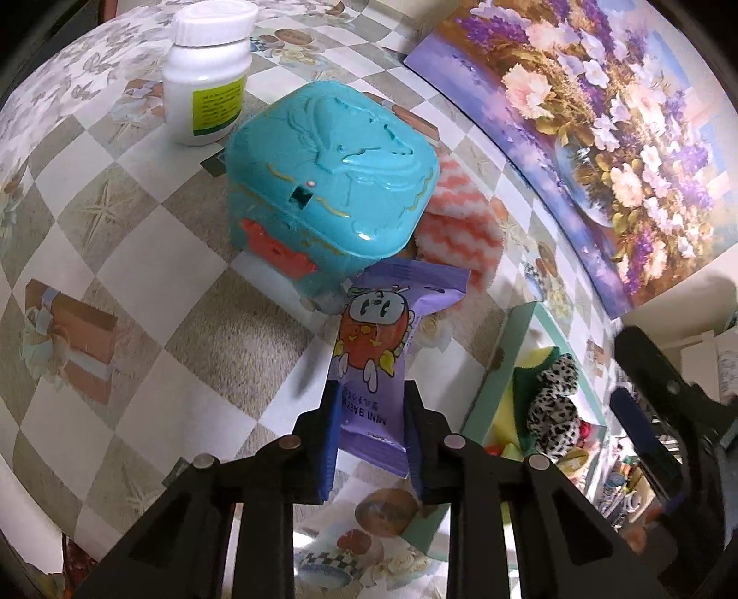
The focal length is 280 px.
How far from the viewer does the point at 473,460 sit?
0.223 feet

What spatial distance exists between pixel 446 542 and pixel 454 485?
187 millimetres

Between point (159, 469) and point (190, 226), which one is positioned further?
point (190, 226)

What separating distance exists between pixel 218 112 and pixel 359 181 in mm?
126

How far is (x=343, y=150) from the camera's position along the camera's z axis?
92 millimetres

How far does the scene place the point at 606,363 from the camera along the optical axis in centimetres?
37.2

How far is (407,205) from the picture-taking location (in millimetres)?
102

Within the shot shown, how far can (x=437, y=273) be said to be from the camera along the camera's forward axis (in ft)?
0.407

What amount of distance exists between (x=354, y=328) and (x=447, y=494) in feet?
0.262

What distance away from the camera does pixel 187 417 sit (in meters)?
0.123

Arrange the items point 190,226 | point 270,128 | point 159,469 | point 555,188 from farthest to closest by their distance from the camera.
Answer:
point 555,188 → point 190,226 → point 159,469 → point 270,128

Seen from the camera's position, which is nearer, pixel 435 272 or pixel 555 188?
pixel 435 272

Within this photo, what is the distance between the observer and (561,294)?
31.0 centimetres

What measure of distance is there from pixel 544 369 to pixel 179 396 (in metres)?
0.270

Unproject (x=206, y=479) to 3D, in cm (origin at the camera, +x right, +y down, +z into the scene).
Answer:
(-4.3, 4.4, 5.8)

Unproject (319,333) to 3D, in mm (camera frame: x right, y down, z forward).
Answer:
(-29, 10, 166)

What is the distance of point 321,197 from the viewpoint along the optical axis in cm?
8.7
